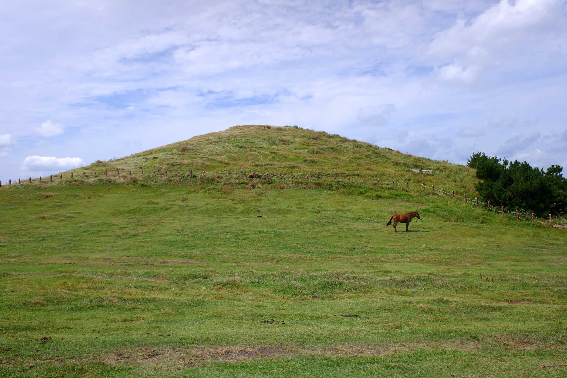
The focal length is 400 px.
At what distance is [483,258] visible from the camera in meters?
22.8

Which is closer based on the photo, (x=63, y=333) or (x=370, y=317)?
(x=63, y=333)

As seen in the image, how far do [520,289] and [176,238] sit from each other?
21192mm

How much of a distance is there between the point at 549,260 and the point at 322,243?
13151mm

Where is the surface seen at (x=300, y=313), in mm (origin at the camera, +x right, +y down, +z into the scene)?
(503, 3769, 12047)

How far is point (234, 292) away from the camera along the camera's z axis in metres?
15.0

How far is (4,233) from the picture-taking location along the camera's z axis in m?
29.6

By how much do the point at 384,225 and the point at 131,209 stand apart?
23.5m

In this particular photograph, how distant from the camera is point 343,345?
9031mm

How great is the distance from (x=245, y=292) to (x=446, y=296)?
7.32 metres

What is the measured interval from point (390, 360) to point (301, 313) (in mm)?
4250

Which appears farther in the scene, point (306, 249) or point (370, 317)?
point (306, 249)

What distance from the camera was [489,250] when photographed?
25.1 metres

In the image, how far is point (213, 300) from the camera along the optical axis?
531 inches

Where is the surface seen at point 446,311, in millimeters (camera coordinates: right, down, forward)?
(4958, 3736, 12070)

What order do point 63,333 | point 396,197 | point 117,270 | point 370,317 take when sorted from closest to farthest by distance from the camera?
1. point 63,333
2. point 370,317
3. point 117,270
4. point 396,197

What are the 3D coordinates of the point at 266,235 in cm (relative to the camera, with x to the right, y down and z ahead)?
(-123, 340, 2886)

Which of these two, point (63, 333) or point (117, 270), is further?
point (117, 270)

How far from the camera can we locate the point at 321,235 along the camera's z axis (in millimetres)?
29219

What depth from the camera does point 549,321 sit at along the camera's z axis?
428 inches

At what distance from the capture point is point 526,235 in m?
30.7

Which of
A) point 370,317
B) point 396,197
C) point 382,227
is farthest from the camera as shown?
point 396,197

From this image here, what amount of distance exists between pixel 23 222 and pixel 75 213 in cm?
418
